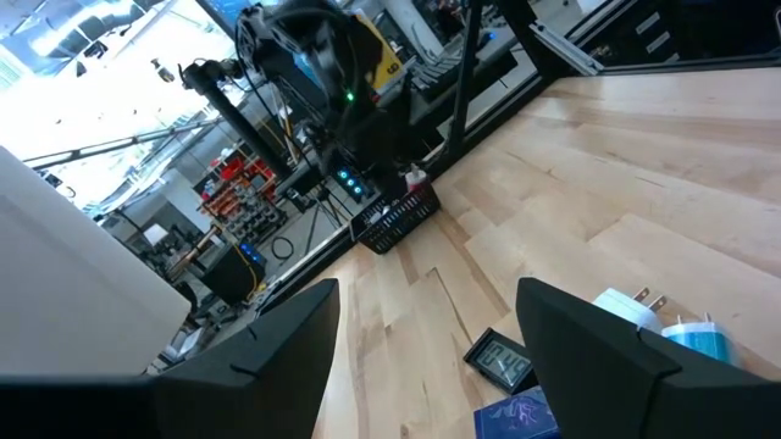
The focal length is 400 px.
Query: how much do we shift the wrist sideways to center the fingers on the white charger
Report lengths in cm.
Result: right 12.5
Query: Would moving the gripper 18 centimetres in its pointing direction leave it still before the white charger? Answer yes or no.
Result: No
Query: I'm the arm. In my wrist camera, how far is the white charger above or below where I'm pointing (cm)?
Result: down 7.3
